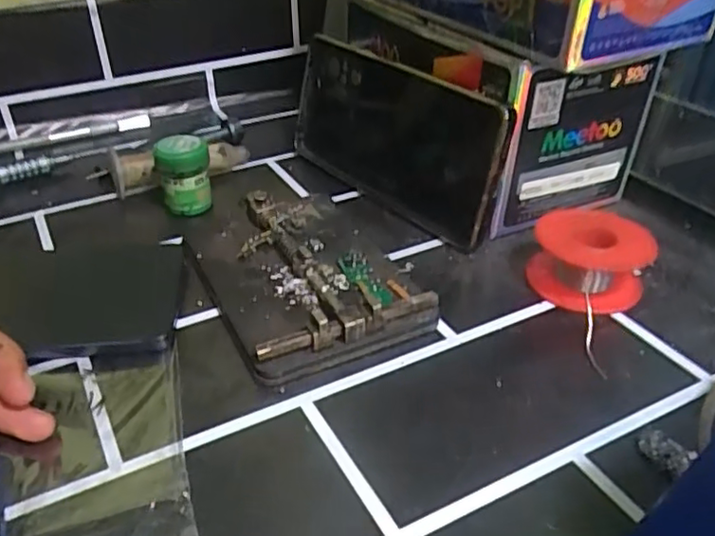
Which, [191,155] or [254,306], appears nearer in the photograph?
[254,306]

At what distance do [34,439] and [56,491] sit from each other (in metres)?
0.027

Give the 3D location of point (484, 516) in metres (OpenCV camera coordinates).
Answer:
(0.043, 0.084, 0.215)

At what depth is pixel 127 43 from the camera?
1.479ft

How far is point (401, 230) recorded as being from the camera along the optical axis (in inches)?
14.19

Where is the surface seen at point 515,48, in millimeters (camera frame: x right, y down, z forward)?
(73, -102, 304)

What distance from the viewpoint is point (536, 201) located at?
1.161ft

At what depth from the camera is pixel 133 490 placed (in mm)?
218

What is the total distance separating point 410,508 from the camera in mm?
215

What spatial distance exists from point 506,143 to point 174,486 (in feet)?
0.721

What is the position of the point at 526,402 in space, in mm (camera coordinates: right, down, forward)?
(67, 54, 257)

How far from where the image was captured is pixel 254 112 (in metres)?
0.505

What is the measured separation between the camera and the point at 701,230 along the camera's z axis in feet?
1.194

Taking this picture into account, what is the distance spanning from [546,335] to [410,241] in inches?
3.60

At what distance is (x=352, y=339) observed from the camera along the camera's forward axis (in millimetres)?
271

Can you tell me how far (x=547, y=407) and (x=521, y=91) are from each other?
0.150m

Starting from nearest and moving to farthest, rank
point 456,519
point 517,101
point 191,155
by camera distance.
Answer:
point 456,519 < point 517,101 < point 191,155

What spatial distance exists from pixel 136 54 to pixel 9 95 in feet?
0.302

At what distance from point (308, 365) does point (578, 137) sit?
0.629ft

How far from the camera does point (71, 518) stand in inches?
8.20

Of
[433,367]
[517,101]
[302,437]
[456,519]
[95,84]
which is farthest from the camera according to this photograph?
[95,84]

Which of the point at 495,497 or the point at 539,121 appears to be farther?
the point at 539,121

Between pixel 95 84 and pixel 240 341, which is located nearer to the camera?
pixel 240 341
